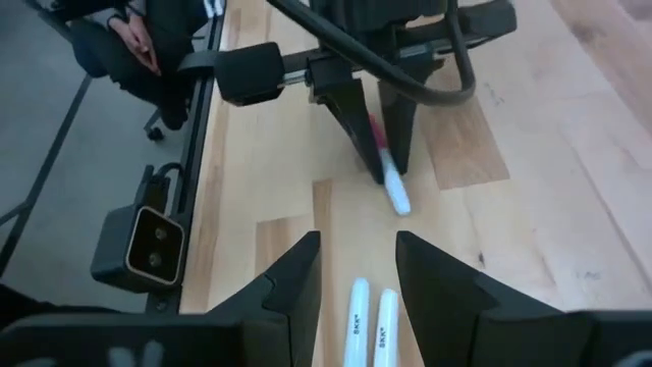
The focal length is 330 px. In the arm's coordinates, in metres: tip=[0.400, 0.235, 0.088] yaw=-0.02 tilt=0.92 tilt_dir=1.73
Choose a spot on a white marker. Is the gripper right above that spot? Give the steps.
White marker: pixel (359, 304)
Spot straight below the gripper: (383, 304)
Gap right in the image: about -0.013 m
Gap up in the image: about 0.000 m
Image right, in the arm's axes = (cos(yaw), sin(yaw)) = (cos(-0.02), sin(-0.02)) = (1.000, -0.020)
Image up, in the arm's axes = (-sin(yaw), cos(yaw)) = (0.020, 1.000)
Move = gap right * image right + gap up * image up = -0.013 * (1.000, -0.020) + 0.000 * (0.020, 1.000) = (-0.013, 0.000) m
Target = tip + move = (0.400, 0.235) + (-0.013, 0.000) = (0.387, 0.235) m
Distance to move = sqrt((-0.013)^2 + 0.000^2) = 0.013 m
Lined up (within 0.02 m)? 0.013 < 0.02, so yes
